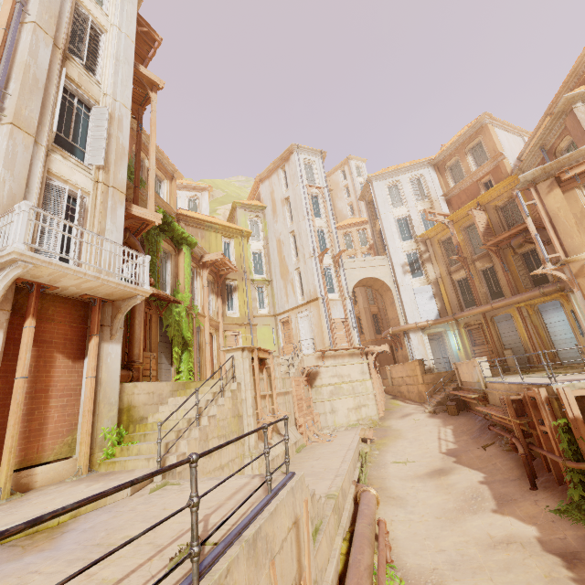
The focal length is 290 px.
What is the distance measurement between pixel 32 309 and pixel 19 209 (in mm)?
2152

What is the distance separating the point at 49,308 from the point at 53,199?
318cm

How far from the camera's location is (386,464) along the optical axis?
1327 cm

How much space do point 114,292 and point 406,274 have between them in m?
24.8

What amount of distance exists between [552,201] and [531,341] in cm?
1023

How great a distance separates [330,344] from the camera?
22.9 metres

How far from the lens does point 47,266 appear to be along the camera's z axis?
614 centimetres

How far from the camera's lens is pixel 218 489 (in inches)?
199

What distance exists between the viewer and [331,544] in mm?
6539

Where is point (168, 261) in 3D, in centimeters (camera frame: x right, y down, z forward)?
(-724, -179, 1711)

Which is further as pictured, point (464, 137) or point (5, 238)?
point (464, 137)

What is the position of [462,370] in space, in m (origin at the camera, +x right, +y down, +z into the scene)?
(10.34, 4.74, 17.73)

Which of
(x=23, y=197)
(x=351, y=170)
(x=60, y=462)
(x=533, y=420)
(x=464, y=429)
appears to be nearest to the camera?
(x=60, y=462)

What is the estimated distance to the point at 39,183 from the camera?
25.3 feet

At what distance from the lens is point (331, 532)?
6734mm

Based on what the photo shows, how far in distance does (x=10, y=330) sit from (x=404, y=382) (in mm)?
26024

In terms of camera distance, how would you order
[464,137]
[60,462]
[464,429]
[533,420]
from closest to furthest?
1. [60,462]
2. [533,420]
3. [464,429]
4. [464,137]

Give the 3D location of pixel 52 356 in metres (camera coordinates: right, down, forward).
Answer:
(-5.87, 1.55, 7.15)

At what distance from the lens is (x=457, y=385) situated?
1906 cm

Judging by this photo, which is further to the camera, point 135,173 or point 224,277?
point 224,277

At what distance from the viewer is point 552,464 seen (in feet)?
28.9

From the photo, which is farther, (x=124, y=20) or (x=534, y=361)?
(x=534, y=361)

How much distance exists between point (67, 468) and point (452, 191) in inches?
1257
